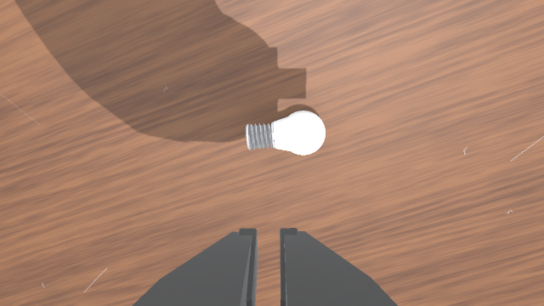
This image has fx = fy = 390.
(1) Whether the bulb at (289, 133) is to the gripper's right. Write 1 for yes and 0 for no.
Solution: 1
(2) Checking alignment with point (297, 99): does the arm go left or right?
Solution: Right.
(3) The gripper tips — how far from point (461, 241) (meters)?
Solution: Approximately 0.236m.
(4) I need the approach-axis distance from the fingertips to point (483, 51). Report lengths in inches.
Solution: Approximately 5.6in.
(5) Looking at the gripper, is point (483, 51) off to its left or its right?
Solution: Right.
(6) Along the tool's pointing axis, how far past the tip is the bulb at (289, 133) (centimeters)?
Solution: Approximately 12.2cm.
